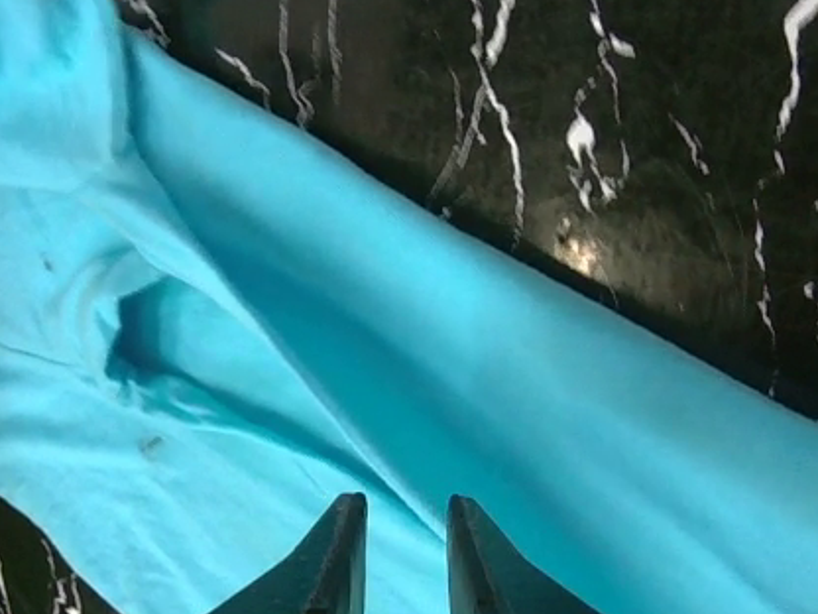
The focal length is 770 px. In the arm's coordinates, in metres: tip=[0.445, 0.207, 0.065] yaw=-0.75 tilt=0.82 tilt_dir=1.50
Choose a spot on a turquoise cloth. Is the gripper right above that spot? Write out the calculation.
Turquoise cloth: at (162, 323)
Where the gripper would land: (522, 444)
Error right in the image ~ -0.133 m
Error up in the image ~ 0.020 m
Image right, in the arm's axes = (cos(yaw), sin(yaw)) = (cos(-0.75), sin(-0.75)) = (0.732, -0.682)
Image up, in the arm's axes = (-sin(yaw), cos(yaw)) = (0.682, 0.732)
Move = error right * image right + error up * image up = -0.133 * (0.732, -0.682) + 0.020 * (0.682, 0.732) = (-0.084, 0.105) m
New position = tip + move = (0.445, 0.207) + (-0.084, 0.105) = (0.361, 0.312) m
Distance to move = sqrt((-0.084)**2 + 0.105**2) = 0.134 m
Lined up (within 0.02 m)? 0.134 >= 0.02, so no
